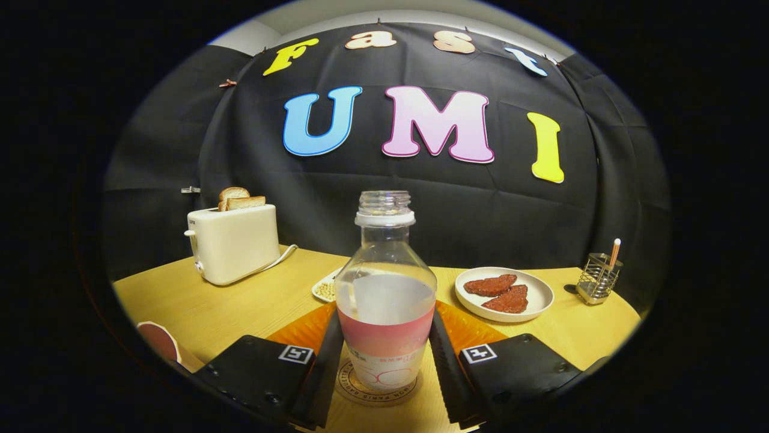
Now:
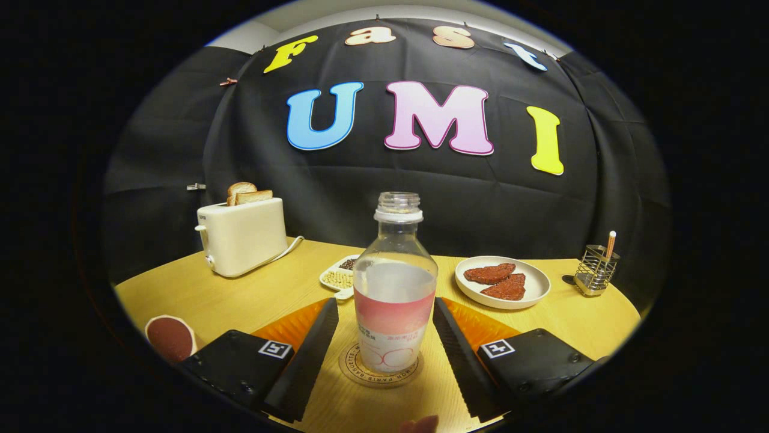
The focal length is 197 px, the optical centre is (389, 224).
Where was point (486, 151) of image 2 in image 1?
[486, 158]
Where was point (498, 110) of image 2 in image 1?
[498, 116]
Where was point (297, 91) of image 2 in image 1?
[295, 94]
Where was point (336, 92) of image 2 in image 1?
[334, 96]
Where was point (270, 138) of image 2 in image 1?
[266, 142]
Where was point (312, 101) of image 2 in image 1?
[309, 105]
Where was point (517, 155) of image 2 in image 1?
[518, 163]
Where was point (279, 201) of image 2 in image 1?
[271, 207]
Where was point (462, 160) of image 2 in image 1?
[462, 168]
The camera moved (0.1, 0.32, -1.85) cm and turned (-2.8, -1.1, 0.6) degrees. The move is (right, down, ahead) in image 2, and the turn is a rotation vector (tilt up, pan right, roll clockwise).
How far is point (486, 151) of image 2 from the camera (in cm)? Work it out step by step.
Match in image 1: (486, 158)
Lens distortion: too large to triangulate
Depth: about 49.1 cm
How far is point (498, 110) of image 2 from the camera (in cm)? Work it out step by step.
Match in image 1: (498, 116)
Lens distortion: too large to triangulate
Depth: about 45.2 cm
